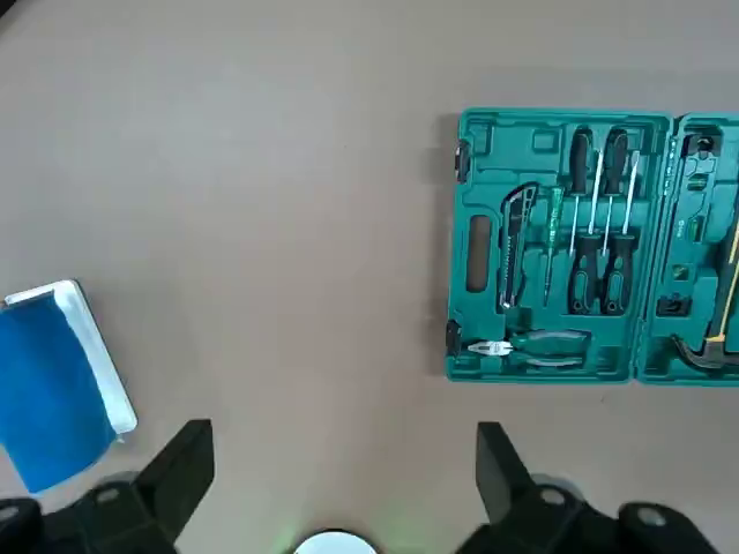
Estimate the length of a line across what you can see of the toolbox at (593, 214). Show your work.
True size ~ 35.3 cm
Endpoints: (592, 382), (595, 111)
Apparent size = sqrt((595 - 592)**2 + (382 - 111)**2) = 271 px
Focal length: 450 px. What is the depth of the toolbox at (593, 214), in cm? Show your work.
Depth = focal length * true size / apparent size = 450 * 35.3 / 271 = 58.6 cm
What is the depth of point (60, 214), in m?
0.599
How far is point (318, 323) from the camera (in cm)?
62.8
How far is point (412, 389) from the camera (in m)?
0.649
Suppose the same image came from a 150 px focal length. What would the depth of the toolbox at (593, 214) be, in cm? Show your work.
Depth = focal length * true size / apparent size = 150 * 35.3 / 271 = 19.5 cm
